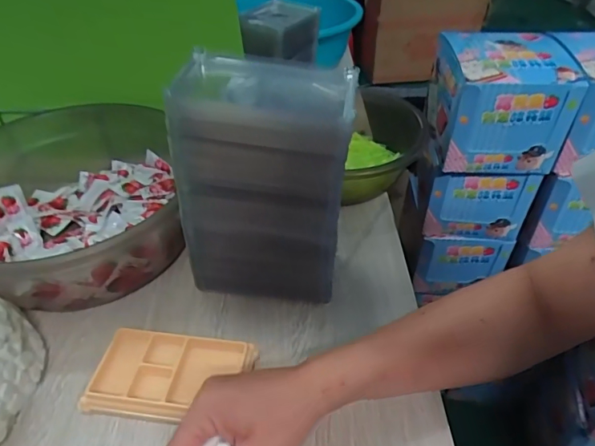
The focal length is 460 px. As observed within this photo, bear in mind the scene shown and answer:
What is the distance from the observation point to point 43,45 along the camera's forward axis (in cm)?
68.5

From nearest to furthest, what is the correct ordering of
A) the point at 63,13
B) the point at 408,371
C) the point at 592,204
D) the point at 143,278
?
the point at 592,204 < the point at 408,371 < the point at 143,278 < the point at 63,13

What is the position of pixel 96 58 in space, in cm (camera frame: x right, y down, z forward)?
(-30.8, -25.1, 70.5)

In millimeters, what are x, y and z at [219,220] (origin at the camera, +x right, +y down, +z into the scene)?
(-71, -3, 418)

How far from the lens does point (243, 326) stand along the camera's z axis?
1.526 feet

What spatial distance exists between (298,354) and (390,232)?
0.209 meters

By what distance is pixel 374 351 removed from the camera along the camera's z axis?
33.8cm

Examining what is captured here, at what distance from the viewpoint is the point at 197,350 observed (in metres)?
0.431

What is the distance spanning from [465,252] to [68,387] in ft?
1.935

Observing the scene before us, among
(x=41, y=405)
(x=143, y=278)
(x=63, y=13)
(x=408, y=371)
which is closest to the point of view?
(x=408, y=371)

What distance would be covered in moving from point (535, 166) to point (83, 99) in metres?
0.734

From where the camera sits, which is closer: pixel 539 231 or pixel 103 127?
pixel 103 127

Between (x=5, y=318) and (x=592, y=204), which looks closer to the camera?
(x=592, y=204)

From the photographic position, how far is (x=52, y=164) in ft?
2.239

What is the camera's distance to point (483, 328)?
1.178 feet

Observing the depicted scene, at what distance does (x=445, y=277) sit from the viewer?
2.567ft

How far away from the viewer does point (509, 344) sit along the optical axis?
0.364m

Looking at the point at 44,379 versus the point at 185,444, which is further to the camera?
the point at 44,379

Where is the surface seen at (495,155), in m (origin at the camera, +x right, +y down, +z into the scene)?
(0.265, -0.091, 0.616)

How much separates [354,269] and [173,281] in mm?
204

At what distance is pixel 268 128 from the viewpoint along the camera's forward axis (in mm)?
342

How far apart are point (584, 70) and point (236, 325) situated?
1.713 feet

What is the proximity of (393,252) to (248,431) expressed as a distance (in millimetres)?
297
